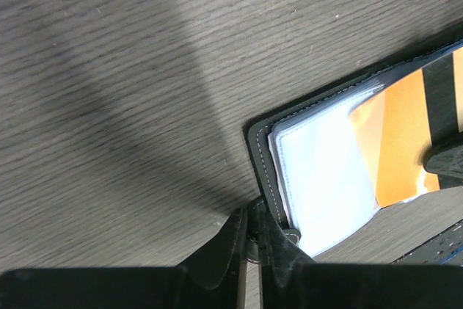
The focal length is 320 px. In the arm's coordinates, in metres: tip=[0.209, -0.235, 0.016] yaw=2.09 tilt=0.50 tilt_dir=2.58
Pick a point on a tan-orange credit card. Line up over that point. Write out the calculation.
Tan-orange credit card: at (420, 111)
Where the gripper would land: (245, 209)
Offset right in the image: about 0.083 m
Offset up in the image: about 0.041 m
Image right, in the arm's axes = (cos(yaw), sin(yaw)) = (cos(2.09), sin(2.09)) = (-0.496, 0.868)
Image up, in the arm's axes = (-sin(yaw), cos(yaw)) = (-0.868, -0.496)
Move = offset right * image right + offset up * image up = 0.083 * (-0.496, 0.868) + 0.041 * (-0.868, -0.496) = (-0.077, 0.052) m
New position = tip + move = (0.209, -0.235) + (-0.077, 0.052) = (0.132, -0.183) m
Length of the move = sqrt((-0.077)^2 + 0.052^2) = 0.093 m
Lined up before the move (within 0.02 m)? 0.093 >= 0.02, so no
